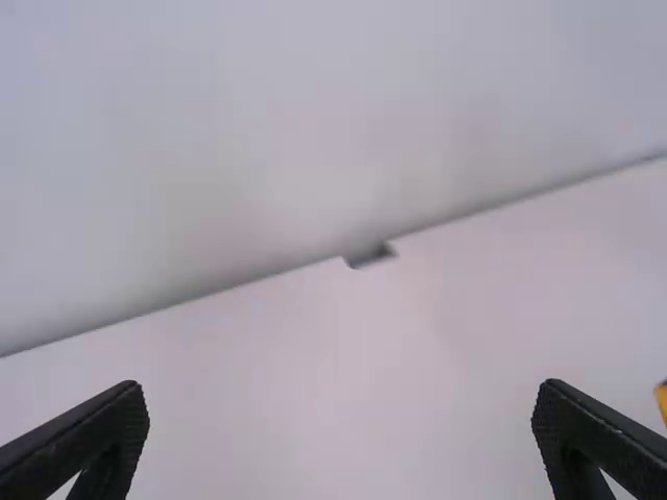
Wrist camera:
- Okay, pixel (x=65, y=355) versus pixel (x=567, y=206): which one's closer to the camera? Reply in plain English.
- Going with pixel (x=65, y=355).
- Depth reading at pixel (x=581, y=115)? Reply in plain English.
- That's 56.9 centimeters.
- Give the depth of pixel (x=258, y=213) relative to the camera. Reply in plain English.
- Its depth is about 46.1 centimeters.
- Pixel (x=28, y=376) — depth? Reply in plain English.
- I'd say 39.9 centimeters.
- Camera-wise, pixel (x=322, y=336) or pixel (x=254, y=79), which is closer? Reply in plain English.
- Should be pixel (x=254, y=79).
